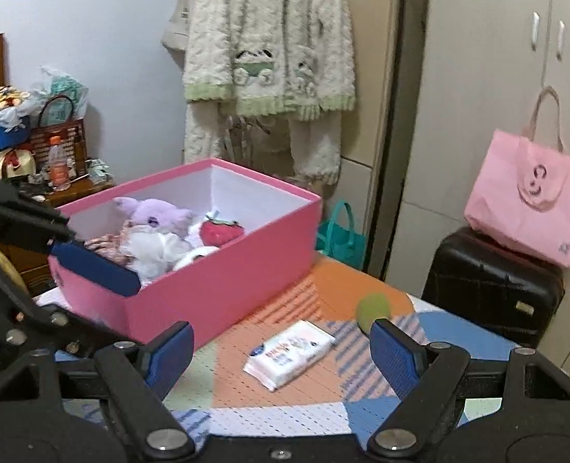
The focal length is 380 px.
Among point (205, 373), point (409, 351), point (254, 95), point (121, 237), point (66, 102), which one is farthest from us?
point (66, 102)

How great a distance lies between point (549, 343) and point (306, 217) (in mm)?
994

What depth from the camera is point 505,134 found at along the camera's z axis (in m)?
0.844

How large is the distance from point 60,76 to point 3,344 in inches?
53.74

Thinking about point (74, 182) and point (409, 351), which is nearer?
point (409, 351)

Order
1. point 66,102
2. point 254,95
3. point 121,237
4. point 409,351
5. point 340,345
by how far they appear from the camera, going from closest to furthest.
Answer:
1. point 409,351
2. point 340,345
3. point 121,237
4. point 254,95
5. point 66,102

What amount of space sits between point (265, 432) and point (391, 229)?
3.854 ft

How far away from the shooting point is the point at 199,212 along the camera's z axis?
0.594 meters

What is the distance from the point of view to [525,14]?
73.0cm

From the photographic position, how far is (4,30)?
0.951 metres

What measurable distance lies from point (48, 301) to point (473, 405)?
0.494 m

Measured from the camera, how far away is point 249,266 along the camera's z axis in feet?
1.312

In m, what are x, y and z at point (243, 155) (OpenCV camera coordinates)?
(-0.177, -0.327, 1.632)

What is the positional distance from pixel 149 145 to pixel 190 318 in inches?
54.28

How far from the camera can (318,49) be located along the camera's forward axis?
1113 millimetres

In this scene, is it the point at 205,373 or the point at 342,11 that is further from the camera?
the point at 342,11

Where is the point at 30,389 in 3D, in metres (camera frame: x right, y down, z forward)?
(-0.059, 0.036, 0.070)

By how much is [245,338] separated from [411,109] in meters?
1.191

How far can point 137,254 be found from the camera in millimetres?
409

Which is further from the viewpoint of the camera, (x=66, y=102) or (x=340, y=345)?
(x=66, y=102)

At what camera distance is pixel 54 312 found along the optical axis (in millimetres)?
133

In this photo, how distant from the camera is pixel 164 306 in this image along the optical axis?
0.319 m

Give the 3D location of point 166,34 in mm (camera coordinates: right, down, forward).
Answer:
(-476, -797, 1368)
